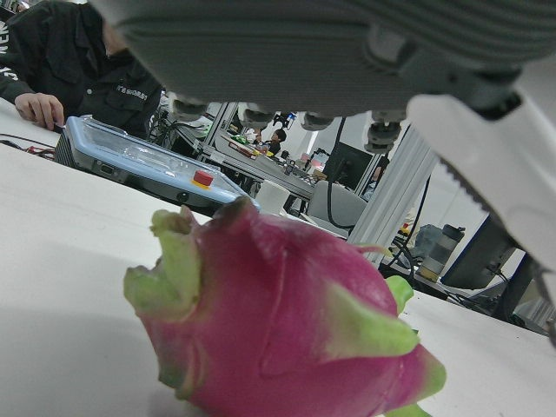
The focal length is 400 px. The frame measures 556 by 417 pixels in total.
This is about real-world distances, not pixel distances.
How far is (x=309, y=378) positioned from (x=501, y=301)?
1.17 m

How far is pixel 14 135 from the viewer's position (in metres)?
0.76

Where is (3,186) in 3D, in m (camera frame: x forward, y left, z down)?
(0.325, 0.224, -0.017)

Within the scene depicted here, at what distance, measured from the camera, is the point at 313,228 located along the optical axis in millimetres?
142

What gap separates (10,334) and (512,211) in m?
0.21

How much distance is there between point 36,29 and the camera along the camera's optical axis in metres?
1.15

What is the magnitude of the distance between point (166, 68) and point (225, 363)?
0.290 ft

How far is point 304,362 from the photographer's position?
0.402ft

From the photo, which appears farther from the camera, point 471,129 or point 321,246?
point 321,246

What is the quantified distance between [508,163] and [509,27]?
0.081 feet

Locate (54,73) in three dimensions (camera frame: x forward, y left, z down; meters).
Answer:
(1.212, 0.681, -0.404)

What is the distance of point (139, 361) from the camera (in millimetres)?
210

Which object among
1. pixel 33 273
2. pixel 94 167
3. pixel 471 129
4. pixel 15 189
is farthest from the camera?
pixel 94 167

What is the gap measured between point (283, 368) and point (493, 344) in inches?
26.53

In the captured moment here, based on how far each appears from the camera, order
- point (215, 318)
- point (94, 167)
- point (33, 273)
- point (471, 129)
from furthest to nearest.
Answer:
point (94, 167)
point (33, 273)
point (215, 318)
point (471, 129)

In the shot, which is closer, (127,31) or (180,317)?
(127,31)

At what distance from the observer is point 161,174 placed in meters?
0.57

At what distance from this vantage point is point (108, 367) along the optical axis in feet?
0.64

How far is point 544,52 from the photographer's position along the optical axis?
7.0cm

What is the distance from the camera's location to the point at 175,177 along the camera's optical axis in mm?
588

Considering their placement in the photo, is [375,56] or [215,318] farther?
[215,318]

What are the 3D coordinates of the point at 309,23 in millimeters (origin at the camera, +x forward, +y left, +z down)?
(76, -6, -35)

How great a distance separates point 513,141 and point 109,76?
56.24 inches
